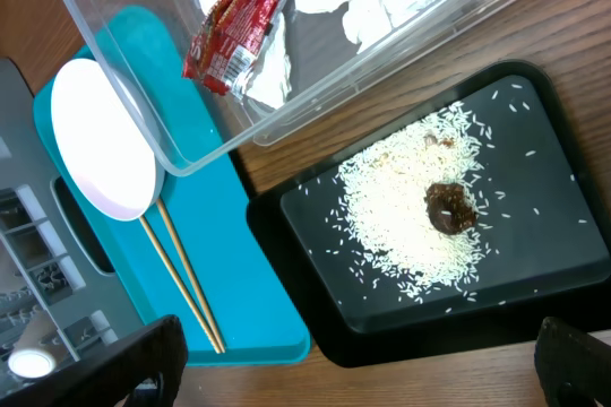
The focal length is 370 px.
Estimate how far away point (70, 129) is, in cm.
45.2
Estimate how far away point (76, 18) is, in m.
0.253
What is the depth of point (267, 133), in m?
0.335
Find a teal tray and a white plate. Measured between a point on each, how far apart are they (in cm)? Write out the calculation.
Teal tray: at (265, 332), depth ≈ 45.1 cm
White plate: at (114, 167), depth ≈ 45.3 cm
Gap across the image ≈ 27.8 cm
Depth gap = 45.3 − 45.1 = 0.2 cm
Distance = √(gap across the image² + depth gap²) = √(27.8² + 0.2²) = 27.8 cm
